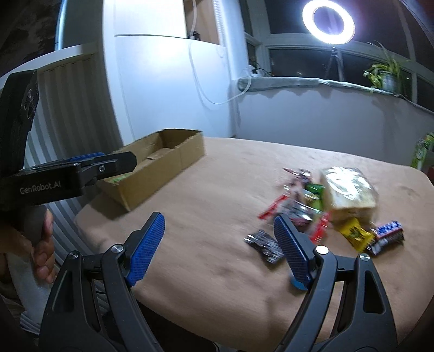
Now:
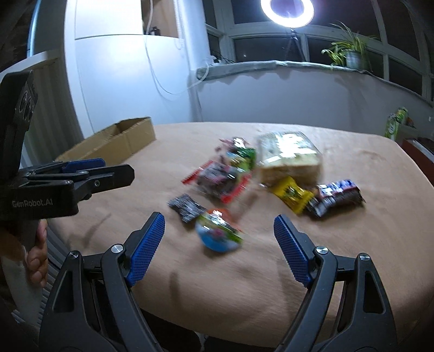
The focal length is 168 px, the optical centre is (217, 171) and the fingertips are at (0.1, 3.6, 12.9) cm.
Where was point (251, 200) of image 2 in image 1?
[323, 239]
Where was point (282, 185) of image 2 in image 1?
[348, 225]
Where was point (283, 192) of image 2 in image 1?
[349, 232]
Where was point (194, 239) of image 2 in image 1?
[278, 278]
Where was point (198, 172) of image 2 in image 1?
[274, 208]
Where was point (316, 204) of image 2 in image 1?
[373, 243]
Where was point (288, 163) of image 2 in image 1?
[356, 205]
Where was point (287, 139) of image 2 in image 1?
[348, 175]
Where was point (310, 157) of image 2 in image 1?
[369, 199]
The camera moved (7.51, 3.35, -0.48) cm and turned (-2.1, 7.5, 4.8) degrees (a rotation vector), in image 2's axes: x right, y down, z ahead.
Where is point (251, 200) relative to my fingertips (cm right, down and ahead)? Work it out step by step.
Same point in image 1: (323, 239)
Lens distortion: too large to triangulate
Depth by eye: about 18.8 cm
Right of the camera: about 3.9 cm
Down from the camera: about 3.4 cm
From the fingertips = (right, down, depth) - fingertips = (3.9, 3.4, 18.8) - (0.1, 3.6, 12.9) = (3.8, -0.2, 5.9) cm
Between the fingers? no
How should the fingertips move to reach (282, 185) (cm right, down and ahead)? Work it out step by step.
Same point in image 1: (348, 225)
Lens distortion: too large to triangulate
Depth by eye: about 18.5 cm
Right of the camera: about 7.6 cm
Down from the camera: about 1.7 cm
From the fingertips = (right, down, depth) - fingertips = (7.6, 1.7, 18.5) - (0.1, 3.6, 12.9) = (7.5, -1.9, 5.6) cm
Between the fingers? no
